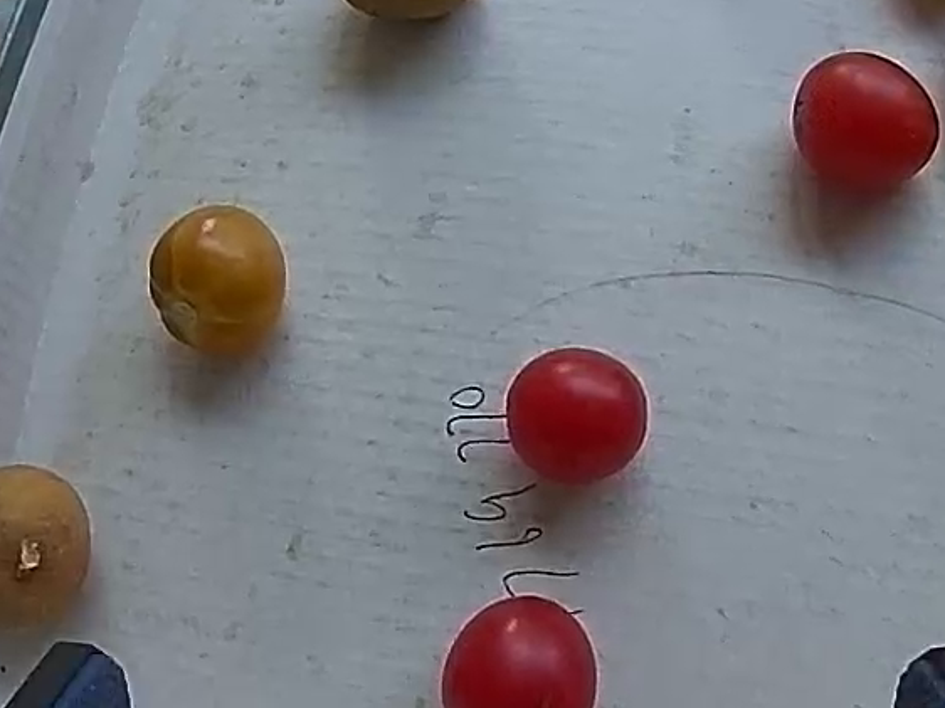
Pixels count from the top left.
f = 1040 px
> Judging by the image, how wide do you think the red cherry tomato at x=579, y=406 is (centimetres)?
around 2.0cm
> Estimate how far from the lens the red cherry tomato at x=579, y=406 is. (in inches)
around 5.7in
